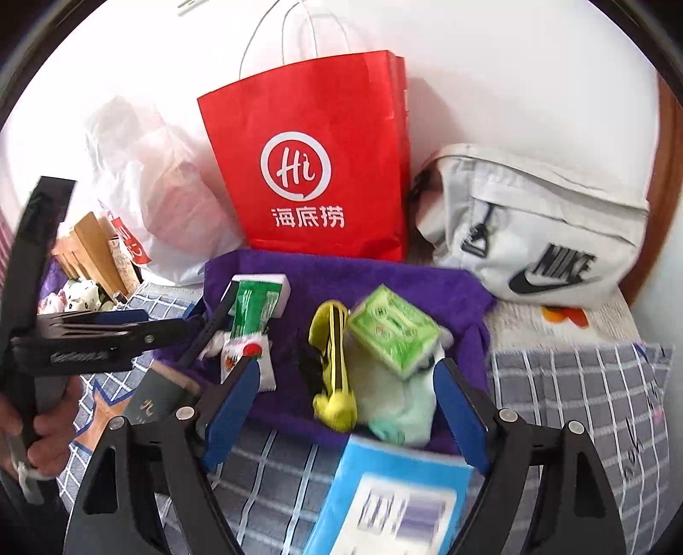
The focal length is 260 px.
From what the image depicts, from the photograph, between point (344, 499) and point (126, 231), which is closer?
point (344, 499)

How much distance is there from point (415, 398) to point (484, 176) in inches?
9.05

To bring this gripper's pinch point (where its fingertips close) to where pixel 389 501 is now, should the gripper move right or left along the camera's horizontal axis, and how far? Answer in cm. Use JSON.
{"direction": "right", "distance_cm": 2.5}

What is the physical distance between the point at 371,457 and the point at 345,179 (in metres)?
0.26

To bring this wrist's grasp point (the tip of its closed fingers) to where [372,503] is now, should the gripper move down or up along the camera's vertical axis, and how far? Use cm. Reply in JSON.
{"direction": "down", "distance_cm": 9.5}

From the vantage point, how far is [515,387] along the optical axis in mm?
213

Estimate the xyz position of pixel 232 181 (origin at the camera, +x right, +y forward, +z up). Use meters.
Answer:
(-0.149, 0.298, 0.143)

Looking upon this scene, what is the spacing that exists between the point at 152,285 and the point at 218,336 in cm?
27.2

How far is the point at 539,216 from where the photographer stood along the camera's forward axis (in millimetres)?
219

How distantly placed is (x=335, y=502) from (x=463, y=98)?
446 mm

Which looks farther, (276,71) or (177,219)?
(177,219)

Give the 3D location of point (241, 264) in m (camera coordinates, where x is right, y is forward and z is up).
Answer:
(-0.155, 0.366, 0.039)

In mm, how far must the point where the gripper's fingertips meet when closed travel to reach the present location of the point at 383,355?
86

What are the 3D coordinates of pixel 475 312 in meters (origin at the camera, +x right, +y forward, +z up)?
(0.130, 0.245, -0.022)

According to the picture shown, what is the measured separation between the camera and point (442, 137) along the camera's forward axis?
12.06 inches

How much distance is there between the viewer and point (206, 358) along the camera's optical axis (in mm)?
265

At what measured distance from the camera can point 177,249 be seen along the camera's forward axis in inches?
12.49

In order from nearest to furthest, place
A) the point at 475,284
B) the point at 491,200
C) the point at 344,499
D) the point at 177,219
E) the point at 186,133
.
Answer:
the point at 344,499, the point at 491,200, the point at 475,284, the point at 177,219, the point at 186,133

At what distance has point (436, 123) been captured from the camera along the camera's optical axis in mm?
295

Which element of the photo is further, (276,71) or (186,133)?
(186,133)

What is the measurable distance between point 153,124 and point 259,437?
0.39 meters

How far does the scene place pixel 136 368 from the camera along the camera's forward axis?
28.0cm

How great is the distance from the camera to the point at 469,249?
0.908 ft

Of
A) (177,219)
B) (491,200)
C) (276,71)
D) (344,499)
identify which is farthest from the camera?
(177,219)

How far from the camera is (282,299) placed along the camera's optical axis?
31.6 centimetres

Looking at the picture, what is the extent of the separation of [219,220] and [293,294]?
0.546ft

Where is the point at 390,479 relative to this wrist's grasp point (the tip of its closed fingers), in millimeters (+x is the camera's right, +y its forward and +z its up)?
(26, 4, -83)
